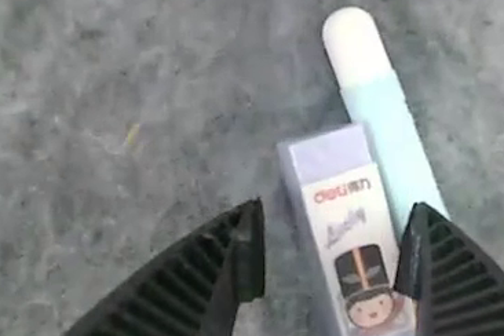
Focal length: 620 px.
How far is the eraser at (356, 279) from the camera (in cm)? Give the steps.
True size ≈ 1.9 cm
Edges: (312, 291), (394, 270)
Apparent size = √((394 - 312)² + (291 - 270)²) = 85 px
Depth = focal length · true size / apparent size = 620 · 1.9 / 85 = 13.9 cm
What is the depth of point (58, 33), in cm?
12.7
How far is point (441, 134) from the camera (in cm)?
13.7
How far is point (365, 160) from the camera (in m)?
0.126
